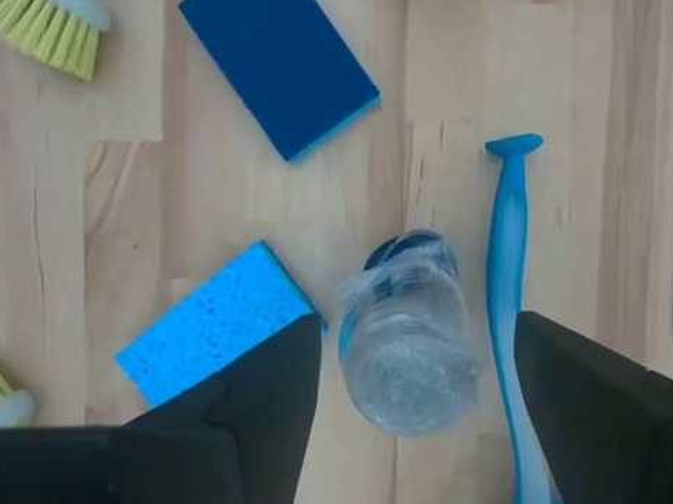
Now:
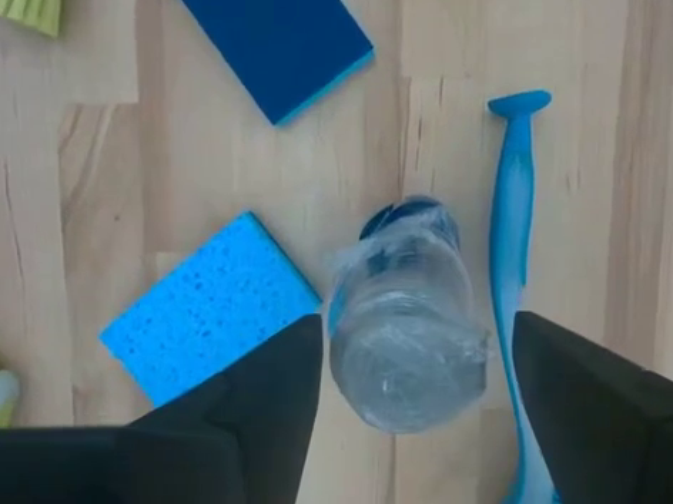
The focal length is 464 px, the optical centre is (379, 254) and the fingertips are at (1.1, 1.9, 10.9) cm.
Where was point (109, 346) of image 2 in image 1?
[124, 367]
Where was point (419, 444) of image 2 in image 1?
[421, 451]
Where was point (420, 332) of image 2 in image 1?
[424, 348]
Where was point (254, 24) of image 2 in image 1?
[271, 71]
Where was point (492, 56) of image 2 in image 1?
[490, 103]
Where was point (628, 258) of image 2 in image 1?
[617, 289]
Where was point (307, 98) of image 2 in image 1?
[317, 138]
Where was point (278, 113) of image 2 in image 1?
[291, 151]
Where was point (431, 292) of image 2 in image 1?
[433, 314]
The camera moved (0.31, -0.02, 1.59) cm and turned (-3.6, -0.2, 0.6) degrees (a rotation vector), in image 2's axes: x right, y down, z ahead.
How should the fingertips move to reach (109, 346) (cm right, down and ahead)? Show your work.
In image 1: (124, 367)
Lens distortion: small
Without the rotation = (124, 367) rotated by (3.6, 0.2, -0.6) degrees = (131, 339)
Parallax in x = 131 - 109 = 22 px
Pixels from centre = 131 - 379 = -248 px
Depth = (focal length * move right - pixels from centre * move ahead) / parallax = (464 * 0.31 - (-248) * 1.59) / 22 = (143.84 - (-394.32)) / 22 = 538.16 / 22 = 24.5 cm
Right of the camera = (x - centre x) * depth / focal length = (109 - 379) * 24.5 / 464 = -14.3 cm
Down from the camera = (y - centre y) * depth / focal length = (346 - 254) * 24.5 / 464 = 4.9 cm
From the fingertips = (right, down, depth) - fingertips = (-14.3, 4.9, 24.5) - (1.1, 1.9, 10.9) = (-15.4, 3.0, 13.6) cm
Is that point where the fingertips would close? no
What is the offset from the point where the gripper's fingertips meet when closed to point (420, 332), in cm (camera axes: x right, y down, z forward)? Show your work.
In image 1: (424, 348)
Lens distortion: small
Without the rotation = (424, 348) rotated by (3.6, 0.2, -0.6) degrees = (426, 318)
Parallax in y = 318 - 332 = -14 px
Pixels from centre = 318 - 254 = 64 px
Depth = (focal length * move down - pixels from centre * move ahead) / parallax = (464 * (-0.02) - 64 * 1.59) / (-14) = (-9.28 - 101.76) / (-14) = -111.04 / (-14) = 7.9 cm
Right of the camera = (x - centre x) * depth / focal length = (420 - 379) * 7.9 / 464 = 0.7 cm
Down from the camera = (y - centre y) * depth / focal length = (332 - 254) * 7.9 / 464 = 1.3 cm
From the fingertips = (right, down, depth) - fingertips = (0.7, 1.3, 7.9) - (1.1, 1.9, 10.9) = (-0.4, -0.6, -3.0) cm
Is that point where the fingertips would close? maybe
